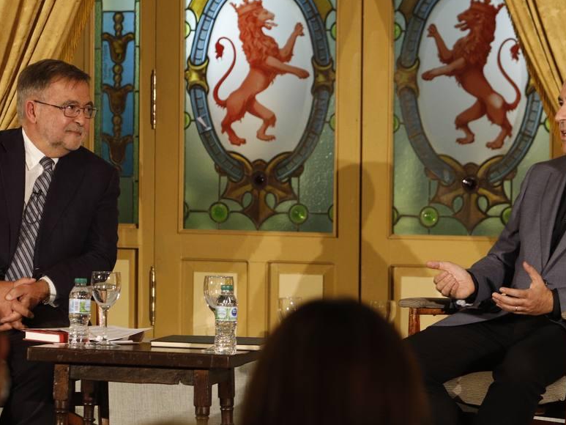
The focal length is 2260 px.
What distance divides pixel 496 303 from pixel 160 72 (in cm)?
312

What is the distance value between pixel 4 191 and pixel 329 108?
2.38 m

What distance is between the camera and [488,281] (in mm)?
7100

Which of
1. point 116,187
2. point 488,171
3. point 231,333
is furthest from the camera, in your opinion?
point 488,171

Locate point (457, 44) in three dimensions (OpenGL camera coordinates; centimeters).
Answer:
(71, 69, -921)

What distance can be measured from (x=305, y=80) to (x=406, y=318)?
1.09m

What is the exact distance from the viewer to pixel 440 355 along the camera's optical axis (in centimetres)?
665

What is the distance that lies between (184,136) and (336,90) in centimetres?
76

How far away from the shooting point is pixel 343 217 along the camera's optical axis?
370 inches

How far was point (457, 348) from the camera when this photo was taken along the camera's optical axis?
6677 millimetres

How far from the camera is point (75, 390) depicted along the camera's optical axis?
25.2ft

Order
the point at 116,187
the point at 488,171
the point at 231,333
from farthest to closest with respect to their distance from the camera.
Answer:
the point at 488,171, the point at 116,187, the point at 231,333

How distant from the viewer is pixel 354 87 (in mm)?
9325

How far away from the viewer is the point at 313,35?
31.2 feet

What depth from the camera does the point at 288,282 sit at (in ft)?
31.2

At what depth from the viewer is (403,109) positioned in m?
9.30

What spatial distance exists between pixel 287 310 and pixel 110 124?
361 centimetres

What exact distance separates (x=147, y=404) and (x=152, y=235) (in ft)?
3.87

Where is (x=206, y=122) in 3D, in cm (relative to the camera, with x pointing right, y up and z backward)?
(-33, 39, -970)

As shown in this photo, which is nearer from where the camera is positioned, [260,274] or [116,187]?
[116,187]

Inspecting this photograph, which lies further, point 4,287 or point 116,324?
point 116,324

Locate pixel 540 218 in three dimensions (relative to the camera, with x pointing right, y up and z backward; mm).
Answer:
(807, -20, -7080)

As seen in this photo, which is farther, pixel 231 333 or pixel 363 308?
pixel 231 333
